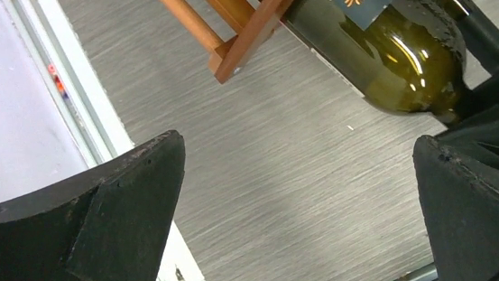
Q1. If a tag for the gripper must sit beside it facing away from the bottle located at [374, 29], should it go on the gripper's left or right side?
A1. Left

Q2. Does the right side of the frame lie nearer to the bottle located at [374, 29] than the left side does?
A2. Yes

